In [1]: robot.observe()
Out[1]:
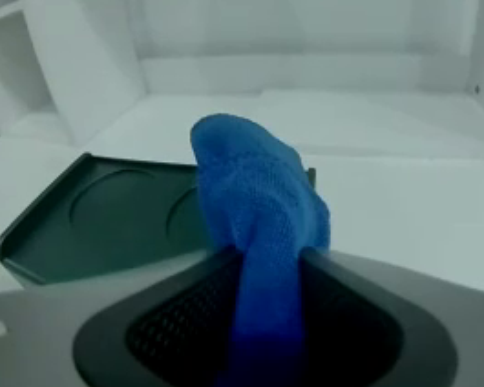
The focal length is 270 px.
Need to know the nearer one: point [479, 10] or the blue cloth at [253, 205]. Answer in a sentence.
The blue cloth at [253, 205] is closer.

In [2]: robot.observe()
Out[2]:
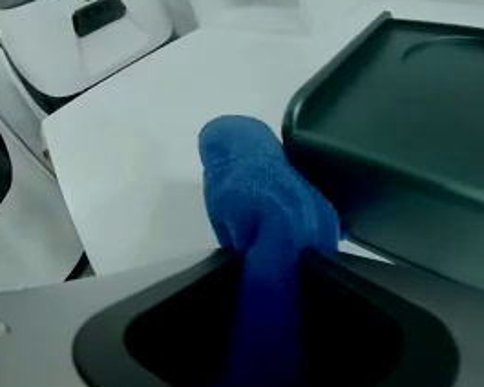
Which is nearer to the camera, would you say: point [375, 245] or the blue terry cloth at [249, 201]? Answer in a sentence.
The closer one is the blue terry cloth at [249, 201].

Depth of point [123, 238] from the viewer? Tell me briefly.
Somewhere near 20.9 centimetres.

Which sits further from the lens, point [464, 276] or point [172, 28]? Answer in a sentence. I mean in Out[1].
Point [172, 28] is more distant.

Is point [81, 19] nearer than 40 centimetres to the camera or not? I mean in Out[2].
no

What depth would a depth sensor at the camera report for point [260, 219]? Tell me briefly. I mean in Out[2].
About 10.6 centimetres.

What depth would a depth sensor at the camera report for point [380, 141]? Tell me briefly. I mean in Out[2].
10.3 centimetres or so.

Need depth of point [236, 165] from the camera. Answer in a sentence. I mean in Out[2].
I'd say 11.6 centimetres.

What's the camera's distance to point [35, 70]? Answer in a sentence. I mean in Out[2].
I'd estimate 66.7 centimetres.

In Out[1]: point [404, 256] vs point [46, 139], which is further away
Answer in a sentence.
Point [46, 139] is the more distant one.

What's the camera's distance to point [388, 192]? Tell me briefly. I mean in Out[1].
Close to 29.4 centimetres.

